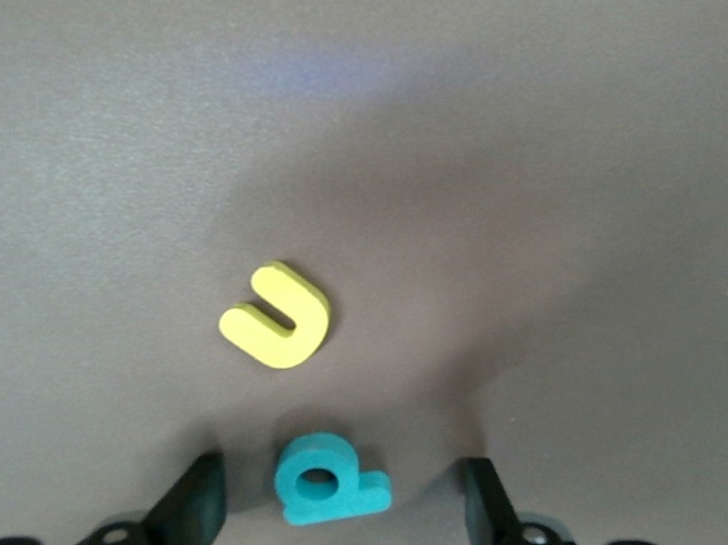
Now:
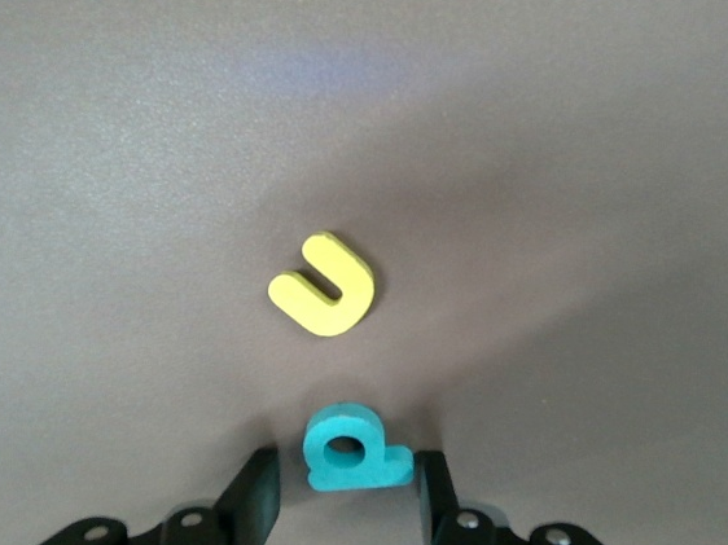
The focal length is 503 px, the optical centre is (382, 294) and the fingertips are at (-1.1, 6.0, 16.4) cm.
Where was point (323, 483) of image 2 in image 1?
[298, 517]
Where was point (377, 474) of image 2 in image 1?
[353, 503]
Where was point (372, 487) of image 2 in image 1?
[349, 516]
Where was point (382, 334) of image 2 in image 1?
[343, 360]
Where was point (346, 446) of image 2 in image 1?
[318, 477]
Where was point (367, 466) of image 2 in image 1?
[341, 496]
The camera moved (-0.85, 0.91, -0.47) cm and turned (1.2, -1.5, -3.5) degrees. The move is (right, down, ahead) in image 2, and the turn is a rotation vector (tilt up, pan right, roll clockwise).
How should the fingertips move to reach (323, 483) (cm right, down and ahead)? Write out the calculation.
Match in image 1: (298, 517)
Lens distortion: small
Without the rotation = (298, 517) rotated by (-1.2, 1.5, 3.5) degrees = (297, 524)
Parallax in y = 524 - 483 = 41 px
Pixels from centre = 524 - 294 = 230 px
Depth = (focal length * move down - pixels from centre * move ahead) / parallax = (503 * 0.91 - 230 * (-0.47)) / 41 = (457.73 - (-108.1)) / 41 = 565.83 / 41 = 13.8 cm
Right of the camera = (x - centre x) * depth / focal length = (323 - 382) * 13.8 / 503 = -1.6 cm
Down from the camera = (y - centre y) * depth / focal length = (483 - 294) * 13.8 / 503 = 5.2 cm
From the fingertips = (right, down, depth) - fingertips = (-1.6, 5.2, 13.8) - (-1.1, 6.0, 16.4) = (-0.5, -0.8, -2.6) cm
Is that point where the fingertips would close? maybe
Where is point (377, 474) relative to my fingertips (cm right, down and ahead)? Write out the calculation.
Match in image 1: (353, 503)
Lens distortion: small
Without the rotation = (353, 503) rotated by (-1.2, 1.5, 3.5) degrees = (353, 513)
Parallax in y = 513 - 474 = 39 px
Pixels from centre = 513 - 294 = 219 px
Depth = (focal length * move down - pixels from centre * move ahead) / parallax = (503 * 0.91 - 219 * (-0.47)) / 39 = (457.73 - (-102.93)) / 39 = 560.66 / 39 = 14.4 cm
Right of the camera = (x - centre x) * depth / focal length = (377 - 382) * 14.4 / 503 = -0.1 cm
Down from the camera = (y - centre y) * depth / focal length = (474 - 294) * 14.4 / 503 = 5.2 cm
From the fingertips = (right, down, depth) - fingertips = (-0.1, 5.2, 14.4) - (-1.1, 6.0, 16.4) = (1.0, -0.8, -2.0) cm
Is that point where the fingertips would close? maybe
